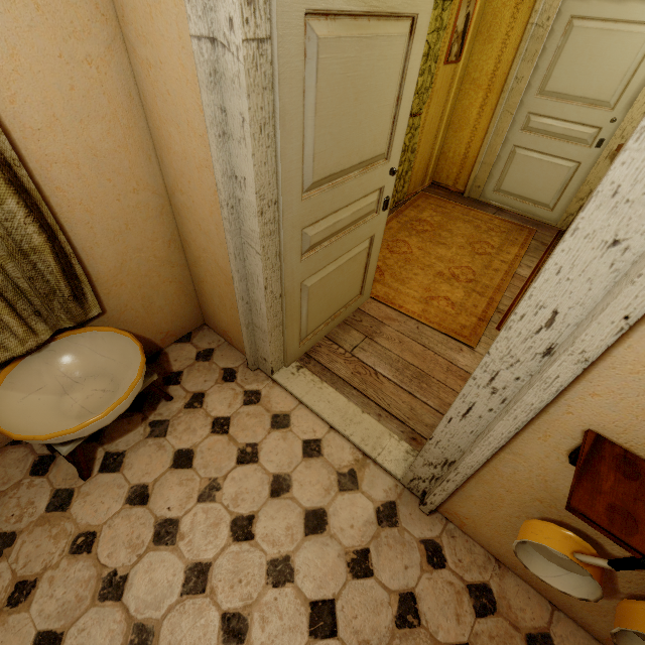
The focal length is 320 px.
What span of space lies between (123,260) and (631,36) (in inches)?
199

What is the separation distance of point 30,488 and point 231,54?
2.36m

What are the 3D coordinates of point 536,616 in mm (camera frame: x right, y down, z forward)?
(1026, 1407, 1545)

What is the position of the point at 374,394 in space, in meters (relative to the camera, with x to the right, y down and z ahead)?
(0.38, 0.53, 2.35)

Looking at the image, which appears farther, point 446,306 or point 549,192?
point 549,192

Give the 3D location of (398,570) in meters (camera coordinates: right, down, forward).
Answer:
(0.39, 1.26, 1.63)

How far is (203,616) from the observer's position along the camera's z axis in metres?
1.47

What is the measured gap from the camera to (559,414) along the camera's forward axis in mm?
1016

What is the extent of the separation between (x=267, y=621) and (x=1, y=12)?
8.73 feet

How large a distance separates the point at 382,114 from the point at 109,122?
1.39m

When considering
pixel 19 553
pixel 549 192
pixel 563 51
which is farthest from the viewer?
pixel 549 192

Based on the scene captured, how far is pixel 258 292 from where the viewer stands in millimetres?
1846

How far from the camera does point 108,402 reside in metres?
1.79

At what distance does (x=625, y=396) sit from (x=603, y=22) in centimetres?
451

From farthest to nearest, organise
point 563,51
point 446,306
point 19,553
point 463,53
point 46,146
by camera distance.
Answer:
point 463,53
point 563,51
point 446,306
point 19,553
point 46,146

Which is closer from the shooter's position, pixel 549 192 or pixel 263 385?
pixel 263 385

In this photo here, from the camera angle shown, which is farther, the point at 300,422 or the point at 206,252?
the point at 300,422

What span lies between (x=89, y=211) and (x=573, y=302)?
211cm

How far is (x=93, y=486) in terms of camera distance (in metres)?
1.82

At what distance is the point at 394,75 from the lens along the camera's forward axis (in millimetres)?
1685

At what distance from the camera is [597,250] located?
73 centimetres

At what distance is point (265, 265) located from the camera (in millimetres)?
1695

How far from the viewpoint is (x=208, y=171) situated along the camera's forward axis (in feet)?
5.12
